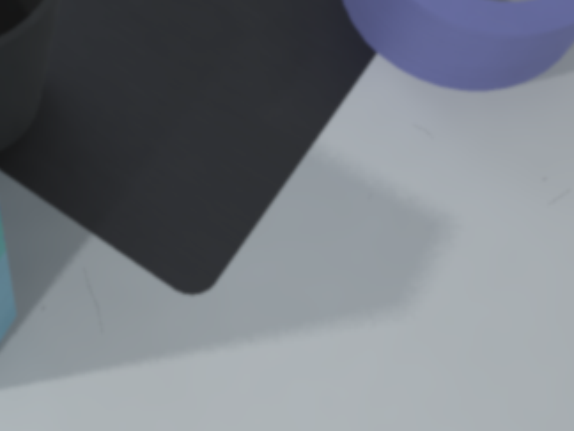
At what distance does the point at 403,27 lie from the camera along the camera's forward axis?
494 mm

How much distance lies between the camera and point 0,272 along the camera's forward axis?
1.299 ft

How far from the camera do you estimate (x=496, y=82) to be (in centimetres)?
51.5

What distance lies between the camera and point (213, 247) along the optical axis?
0.480m

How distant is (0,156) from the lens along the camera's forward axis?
479 mm
